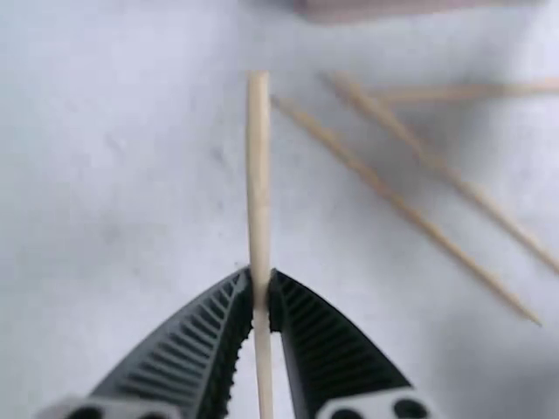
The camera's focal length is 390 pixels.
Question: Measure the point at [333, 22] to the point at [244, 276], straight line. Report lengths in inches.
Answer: about 5.9 inches

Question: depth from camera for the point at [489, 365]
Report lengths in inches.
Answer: about 9.0 inches

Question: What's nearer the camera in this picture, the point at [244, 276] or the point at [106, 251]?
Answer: the point at [244, 276]

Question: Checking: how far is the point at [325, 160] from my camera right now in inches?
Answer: about 8.6 inches

